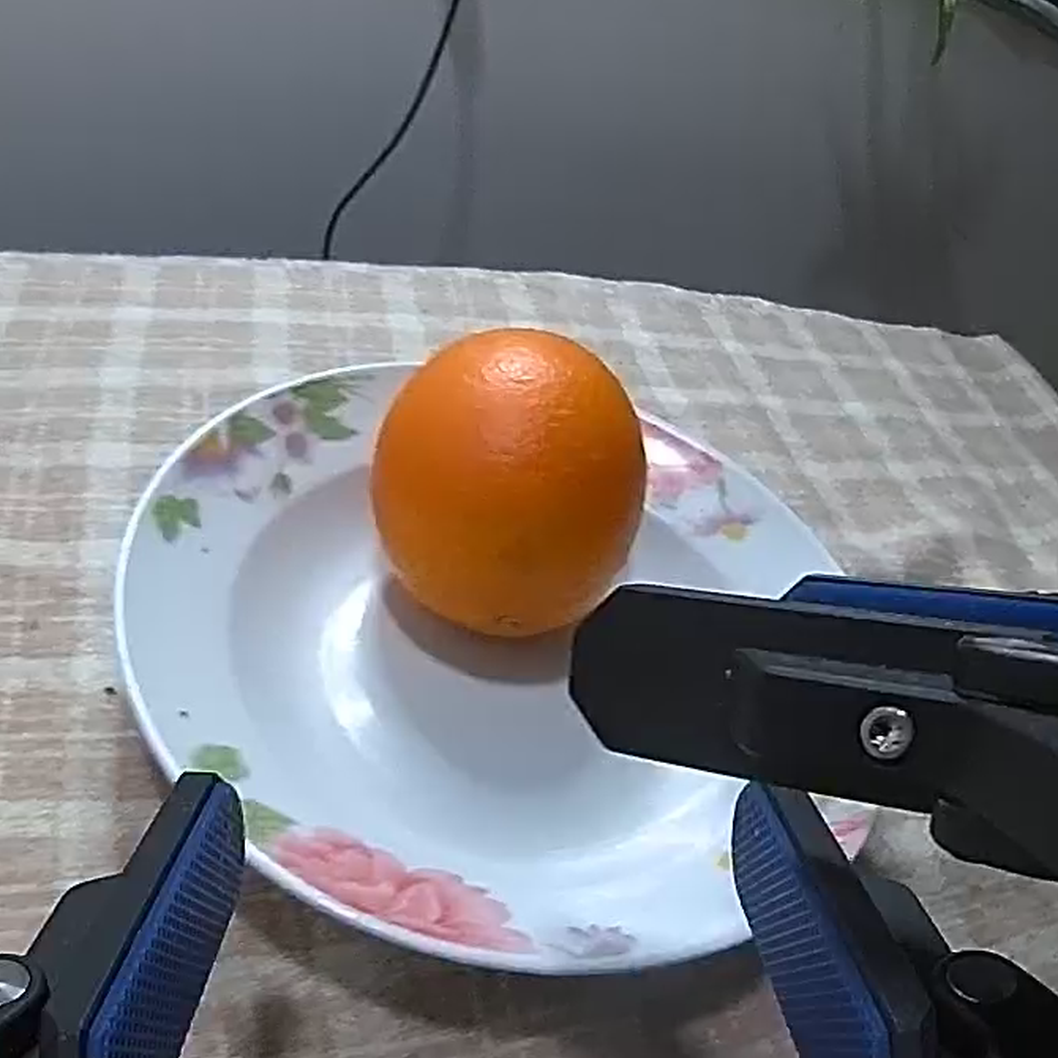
the large orange width estimate: 0.06m
range the white flowered plate at (256, 657) to the large orange at (509, 482): 0.07m
